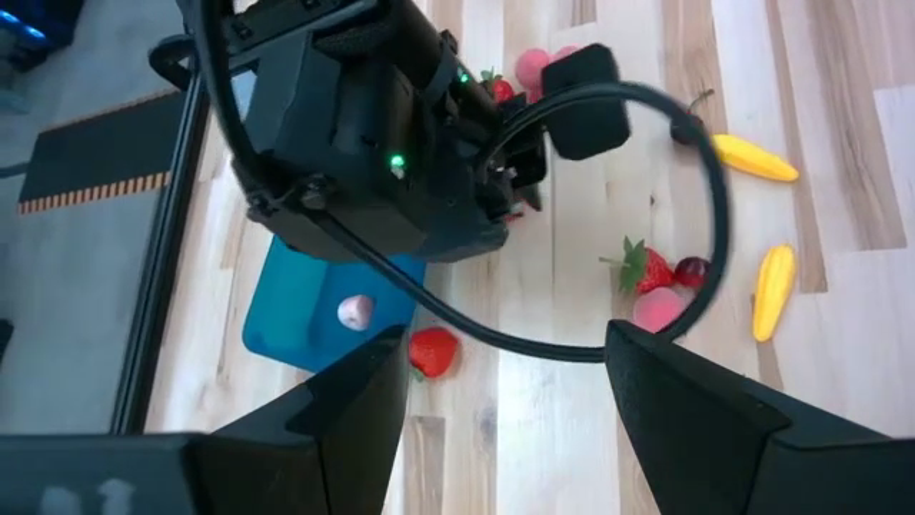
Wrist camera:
Sideways adjustment for the strawberry at (433, 342) in millimetres?
left by 33

is the pink fruit at (659, 306) left of the jaws
True or false?
false

How far forward is the pink fruit at (659, 306), measured from the fingertips along where the gripper points in millimetres? Digits only.
184

